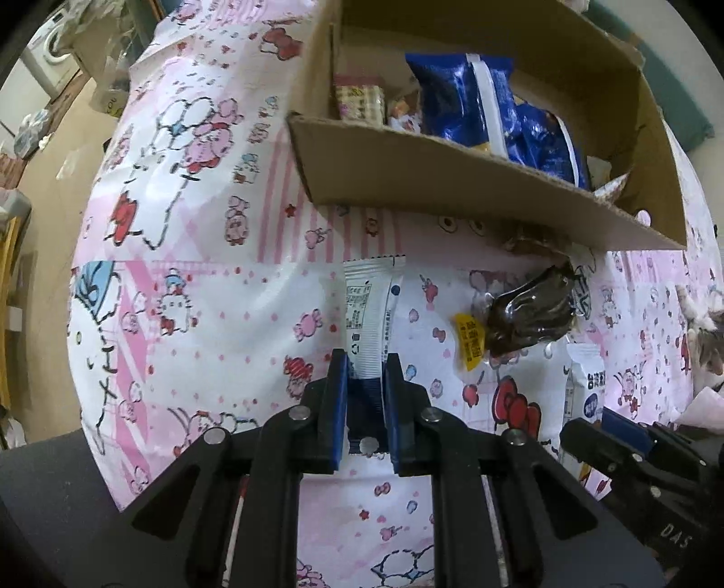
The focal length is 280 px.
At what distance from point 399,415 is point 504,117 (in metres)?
0.156

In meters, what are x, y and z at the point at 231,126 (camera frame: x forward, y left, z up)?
(0.161, 0.096, 0.119)

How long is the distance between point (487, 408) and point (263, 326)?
0.138m

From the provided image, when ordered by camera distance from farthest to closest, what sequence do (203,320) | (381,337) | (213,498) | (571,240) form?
(571,240)
(203,320)
(381,337)
(213,498)

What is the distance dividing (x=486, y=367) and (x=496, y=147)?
0.411 feet

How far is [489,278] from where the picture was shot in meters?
0.166

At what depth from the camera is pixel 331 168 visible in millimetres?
101

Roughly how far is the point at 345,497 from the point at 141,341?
0.487ft

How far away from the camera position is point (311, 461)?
63 millimetres

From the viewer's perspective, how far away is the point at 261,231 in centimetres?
14.8

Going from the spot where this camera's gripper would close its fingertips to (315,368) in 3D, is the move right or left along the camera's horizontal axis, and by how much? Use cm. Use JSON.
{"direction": "left", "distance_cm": 2.5}

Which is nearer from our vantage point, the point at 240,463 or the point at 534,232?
the point at 240,463

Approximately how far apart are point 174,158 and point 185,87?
9.8cm

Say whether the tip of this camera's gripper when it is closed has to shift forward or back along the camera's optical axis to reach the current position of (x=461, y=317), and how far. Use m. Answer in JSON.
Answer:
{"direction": "forward", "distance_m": 0.027}

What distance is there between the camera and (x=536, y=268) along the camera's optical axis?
0.565ft

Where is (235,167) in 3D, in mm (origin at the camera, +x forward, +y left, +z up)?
(152, 82, 79)

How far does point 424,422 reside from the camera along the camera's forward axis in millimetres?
73

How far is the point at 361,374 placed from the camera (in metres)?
0.107

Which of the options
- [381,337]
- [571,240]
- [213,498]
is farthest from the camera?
[571,240]

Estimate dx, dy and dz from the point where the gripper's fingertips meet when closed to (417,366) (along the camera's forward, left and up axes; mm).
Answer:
(17, -30, -7)

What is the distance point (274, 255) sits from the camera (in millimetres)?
148

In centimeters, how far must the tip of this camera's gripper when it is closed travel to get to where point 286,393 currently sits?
4.4

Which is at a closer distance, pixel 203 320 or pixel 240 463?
pixel 240 463

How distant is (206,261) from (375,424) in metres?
0.123

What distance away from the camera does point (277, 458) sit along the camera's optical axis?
5.8 cm

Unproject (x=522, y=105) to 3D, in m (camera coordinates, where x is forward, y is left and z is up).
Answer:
(0.153, -0.122, 0.142)

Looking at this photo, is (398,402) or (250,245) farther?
(250,245)
